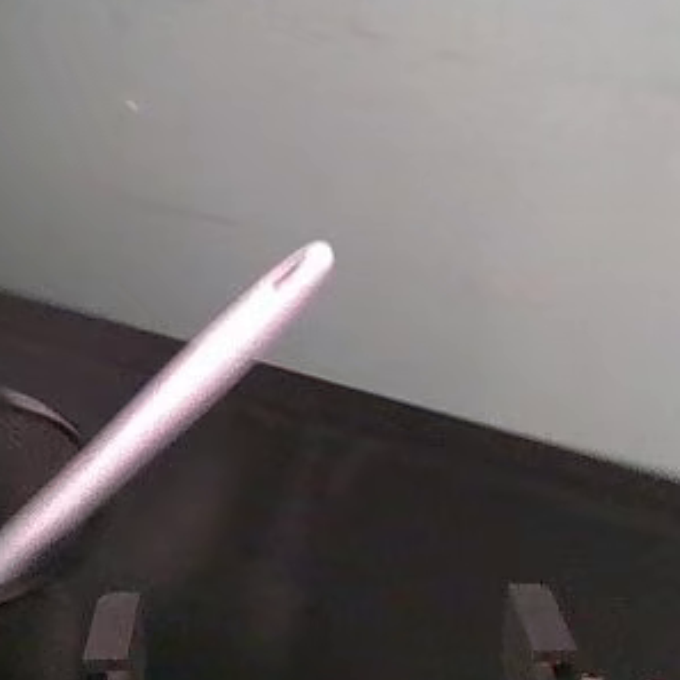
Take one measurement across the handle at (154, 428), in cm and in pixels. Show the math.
Real size ≈ 1.3 cm
Edges: (130, 404), (169, 443)
Apparent size = sqrt((169 - 130)^2 + (443 - 404)^2) = 55 px
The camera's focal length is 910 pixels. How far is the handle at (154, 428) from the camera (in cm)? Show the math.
Distance = focal length * real size / apparent size = 910 * 1.3 / 55 = 21.5 cm
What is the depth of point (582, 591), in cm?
36.7
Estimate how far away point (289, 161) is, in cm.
77.0
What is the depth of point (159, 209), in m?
0.826
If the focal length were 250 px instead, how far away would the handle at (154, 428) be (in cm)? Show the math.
Distance = focal length * real size / apparent size = 250 * 1.3 / 55 = 5.9 cm
